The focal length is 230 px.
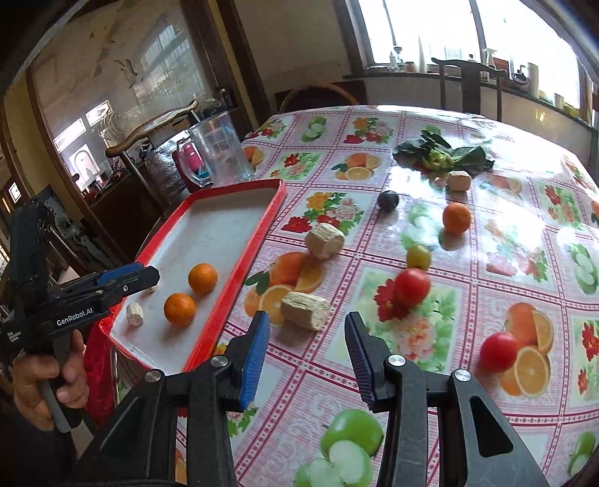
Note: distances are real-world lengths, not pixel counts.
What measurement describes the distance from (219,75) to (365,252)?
177.7 cm

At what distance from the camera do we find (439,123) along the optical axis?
0.355m

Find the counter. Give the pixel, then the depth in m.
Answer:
[486, 232], 0.208 m

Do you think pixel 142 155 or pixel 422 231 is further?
pixel 142 155

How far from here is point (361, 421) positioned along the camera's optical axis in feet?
0.425

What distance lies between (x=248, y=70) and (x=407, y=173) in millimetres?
1744

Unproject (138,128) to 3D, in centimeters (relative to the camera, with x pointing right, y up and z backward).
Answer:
(-60.0, 46.3, -56.4)

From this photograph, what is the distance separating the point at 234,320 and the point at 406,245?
193 mm

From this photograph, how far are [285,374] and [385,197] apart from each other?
220mm

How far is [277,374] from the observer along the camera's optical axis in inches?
6.70

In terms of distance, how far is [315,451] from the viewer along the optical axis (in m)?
0.120

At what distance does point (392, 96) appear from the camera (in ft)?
3.905

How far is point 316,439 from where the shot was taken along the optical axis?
0.127 metres

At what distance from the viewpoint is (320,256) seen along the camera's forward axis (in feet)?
0.759

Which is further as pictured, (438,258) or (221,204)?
(221,204)

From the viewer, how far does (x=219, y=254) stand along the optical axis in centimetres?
29.1

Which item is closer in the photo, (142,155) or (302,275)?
(302,275)

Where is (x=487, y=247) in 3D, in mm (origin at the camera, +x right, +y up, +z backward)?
(200, 11, -195)

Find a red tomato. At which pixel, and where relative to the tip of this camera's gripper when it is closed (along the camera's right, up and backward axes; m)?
[412, 288], offset (0.084, 0.012, -0.039)
